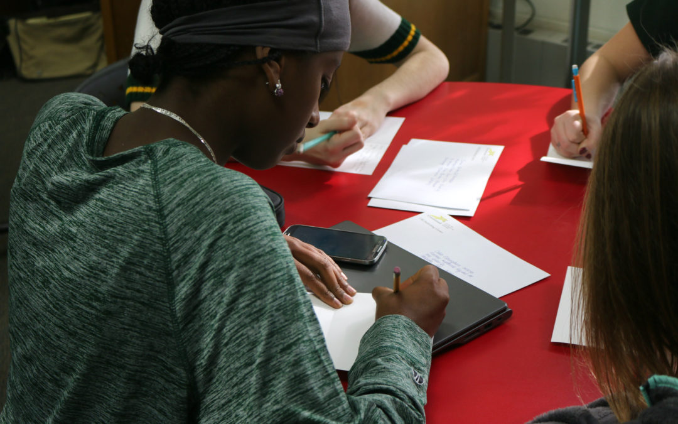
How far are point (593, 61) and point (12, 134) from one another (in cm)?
303

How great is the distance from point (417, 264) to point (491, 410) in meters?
0.32

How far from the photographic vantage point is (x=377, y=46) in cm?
184

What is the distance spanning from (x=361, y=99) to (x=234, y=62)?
2.69 feet

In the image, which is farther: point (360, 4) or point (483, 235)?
point (360, 4)

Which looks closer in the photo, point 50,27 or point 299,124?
point 299,124

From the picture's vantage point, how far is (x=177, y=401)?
672 mm

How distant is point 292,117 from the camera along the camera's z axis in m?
0.88

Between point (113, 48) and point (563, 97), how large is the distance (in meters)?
2.17

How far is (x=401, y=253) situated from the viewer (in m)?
1.07

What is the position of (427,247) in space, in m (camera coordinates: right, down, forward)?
(0.15, 0.06, 1.10)

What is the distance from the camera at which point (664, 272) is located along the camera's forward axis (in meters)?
0.64

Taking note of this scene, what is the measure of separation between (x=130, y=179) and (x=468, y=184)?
791 mm

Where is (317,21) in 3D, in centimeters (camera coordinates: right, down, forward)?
(-3, -25, 83)

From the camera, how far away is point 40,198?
2.51ft

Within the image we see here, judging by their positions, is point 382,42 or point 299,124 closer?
point 299,124

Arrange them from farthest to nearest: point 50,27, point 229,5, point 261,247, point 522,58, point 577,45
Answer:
1. point 50,27
2. point 522,58
3. point 577,45
4. point 229,5
5. point 261,247

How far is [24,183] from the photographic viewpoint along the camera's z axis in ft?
2.63

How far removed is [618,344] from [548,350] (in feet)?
0.51

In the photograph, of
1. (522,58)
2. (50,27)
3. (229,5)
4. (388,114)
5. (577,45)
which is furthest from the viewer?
(50,27)

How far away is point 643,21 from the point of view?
1577 millimetres

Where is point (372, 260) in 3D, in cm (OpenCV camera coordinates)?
(5, 8, 103)

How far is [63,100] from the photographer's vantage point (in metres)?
0.93
